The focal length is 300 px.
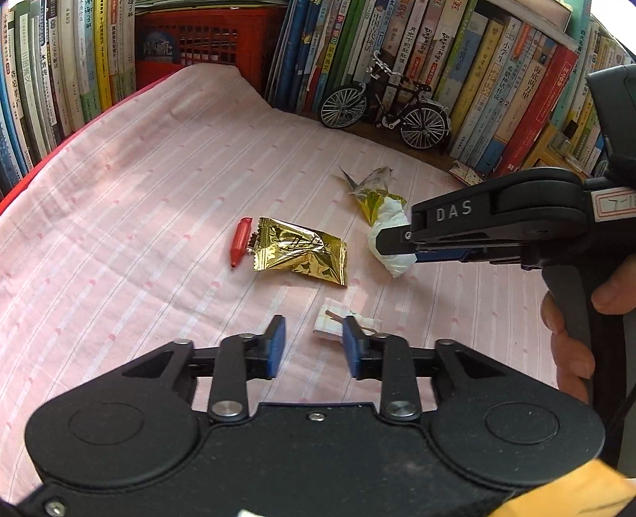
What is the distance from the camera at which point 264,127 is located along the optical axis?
32.5cm

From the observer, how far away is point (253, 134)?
31.3 cm

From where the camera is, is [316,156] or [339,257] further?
[316,156]

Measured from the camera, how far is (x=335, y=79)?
1.093 feet

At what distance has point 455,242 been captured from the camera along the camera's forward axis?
13.4 centimetres

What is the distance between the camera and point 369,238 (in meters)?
0.24

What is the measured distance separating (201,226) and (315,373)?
5.59 inches

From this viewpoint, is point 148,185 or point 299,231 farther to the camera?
point 148,185

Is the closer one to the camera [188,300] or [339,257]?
[188,300]

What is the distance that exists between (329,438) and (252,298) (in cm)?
15.4

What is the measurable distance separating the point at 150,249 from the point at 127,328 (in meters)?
0.07

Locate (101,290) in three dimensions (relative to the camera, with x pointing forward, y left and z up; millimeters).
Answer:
(176, 159, -29)

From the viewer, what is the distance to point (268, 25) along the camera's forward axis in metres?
0.28

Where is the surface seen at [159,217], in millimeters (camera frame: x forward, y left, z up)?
(223, 131, 28)

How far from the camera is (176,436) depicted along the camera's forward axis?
4.7 cm

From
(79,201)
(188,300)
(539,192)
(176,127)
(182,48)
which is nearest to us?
(539,192)

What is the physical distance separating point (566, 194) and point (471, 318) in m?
0.17

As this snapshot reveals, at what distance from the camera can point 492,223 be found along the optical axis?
3.84 inches

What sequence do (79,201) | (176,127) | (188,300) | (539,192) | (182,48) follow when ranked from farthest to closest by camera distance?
(182,48) → (176,127) → (79,201) → (188,300) → (539,192)

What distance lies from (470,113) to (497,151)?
0.07m

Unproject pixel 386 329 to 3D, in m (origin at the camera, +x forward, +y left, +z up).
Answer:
(0.202, -0.049, -0.056)

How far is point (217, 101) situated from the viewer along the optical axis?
1.021 feet
